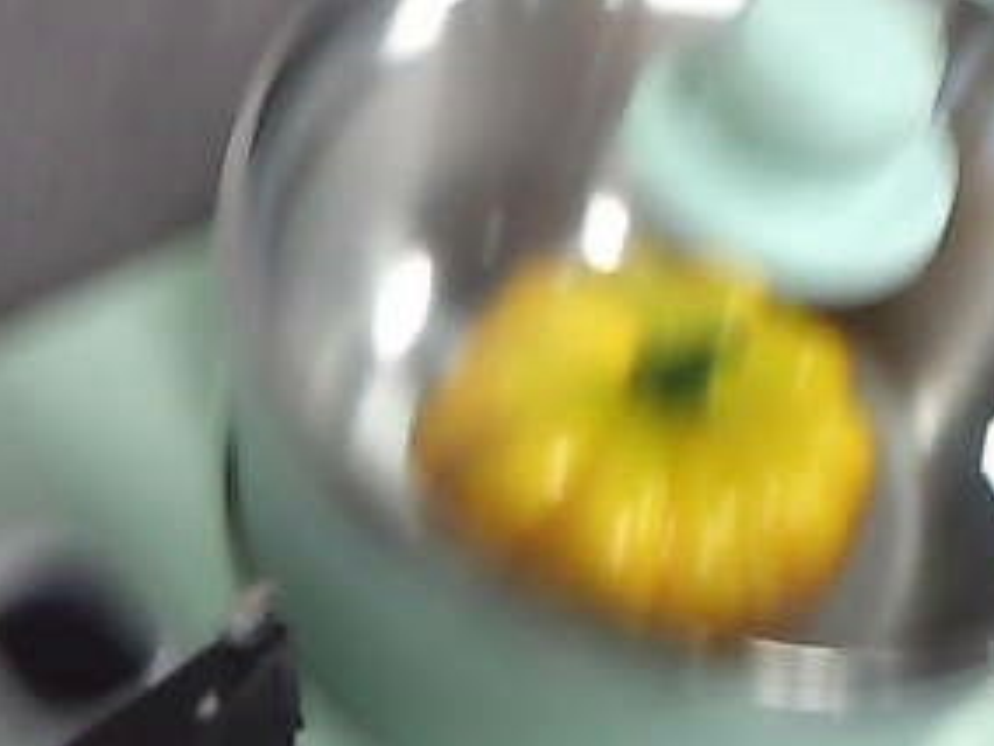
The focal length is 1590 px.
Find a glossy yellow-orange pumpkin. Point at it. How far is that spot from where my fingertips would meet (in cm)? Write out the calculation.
Where the fingertips would meet: pixel (690, 660), depth ≈ 12.3 cm
Glossy yellow-orange pumpkin: pixel (645, 439), depth ≈ 24.4 cm
Forward = object depth - fingertip depth = 24.4 - 12.3 = 12.1 cm
Right of the fingertips ≈ -0.6 cm
Down from the fingertips ≈ -0.5 cm
Straight-line distance = sqrt(forward^2 + right^2 + down^2) = sqrt(12.1^2 + (-0.6)^2 + (-0.5)^2) = 12.1 cm
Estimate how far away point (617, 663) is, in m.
0.203
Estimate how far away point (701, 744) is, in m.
0.224
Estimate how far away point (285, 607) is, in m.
0.262
